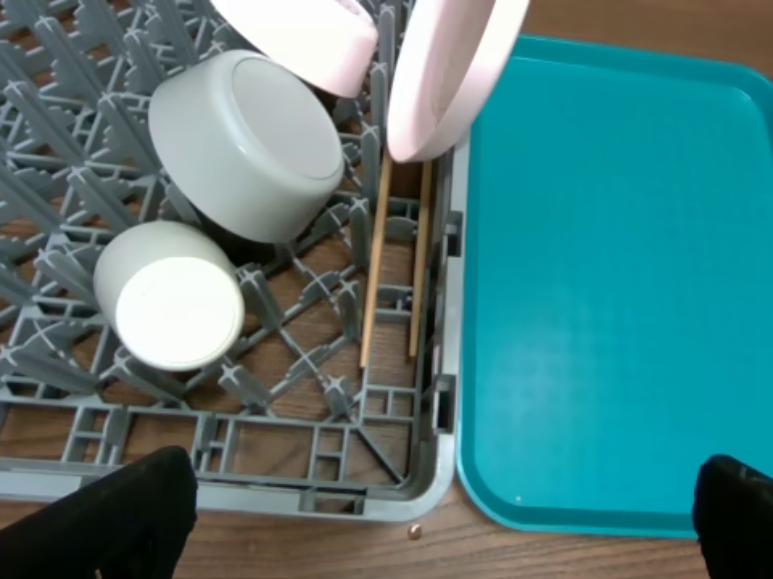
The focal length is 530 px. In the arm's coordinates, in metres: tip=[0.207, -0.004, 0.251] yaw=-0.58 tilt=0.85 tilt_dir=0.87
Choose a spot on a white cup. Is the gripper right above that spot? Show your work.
White cup: pixel (173, 306)
Spot straight below the gripper: (393, 492)
Offset right in the image: about -0.108 m
Offset up in the image: about 0.080 m
Image right, in the arm's axes = (cos(yaw), sin(yaw)) = (cos(-0.58), sin(-0.58)) = (0.836, -0.548)
Image up, in the arm's axes = (-sin(yaw), cos(yaw)) = (0.548, 0.836)
Move = offset right * image right + offset up * image up = -0.108 * (0.836, -0.548) + 0.080 * (0.548, 0.836) = (-0.046, 0.126) m
Goal = tip + move = (0.207, -0.004) + (-0.046, 0.126) = (0.161, 0.122) m
Length of the move = sqrt((-0.046)^2 + 0.126^2) = 0.134 m
Lined up (within 0.02 m)? 0.134 >= 0.02, so no
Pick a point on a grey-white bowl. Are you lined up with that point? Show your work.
Grey-white bowl: pixel (245, 143)
Spot straight below the gripper: (393, 492)
Offset right in the image: about -0.087 m
Offset up in the image: about 0.168 m
Image right, in the arm's axes = (cos(yaw), sin(yaw)) = (cos(-0.58), sin(-0.58)) = (0.836, -0.548)
Image up, in the arm's axes = (-sin(yaw), cos(yaw)) = (0.548, 0.836)
Move = offset right * image right + offset up * image up = -0.087 * (0.836, -0.548) + 0.168 * (0.548, 0.836) = (0.019, 0.188) m
Goal = tip + move = (0.207, -0.004) + (0.019, 0.188) = (0.226, 0.184) m
Length of the move = sqrt(0.019^2 + 0.188^2) = 0.189 m
Lined up (within 0.02 m)? 0.189 >= 0.02, so no
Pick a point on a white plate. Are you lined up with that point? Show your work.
White plate: pixel (445, 73)
Spot straight below the gripper: (393, 492)
Offset right in the image: about 0.022 m
Offset up in the image: about 0.271 m
Image right, in the arm's axes = (cos(yaw), sin(yaw)) = (cos(-0.58), sin(-0.58)) = (0.836, -0.548)
Image up, in the arm's axes = (-sin(yaw), cos(yaw)) = (0.548, 0.836)
Move = offset right * image right + offset up * image up = 0.022 * (0.836, -0.548) + 0.271 * (0.548, 0.836) = (0.167, 0.214) m
Goal = tip + move = (0.207, -0.004) + (0.167, 0.214) = (0.374, 0.210) m
Length of the move = sqrt(0.167^2 + 0.214^2) = 0.271 m
Lined up (within 0.02 m)? 0.271 >= 0.02, so no
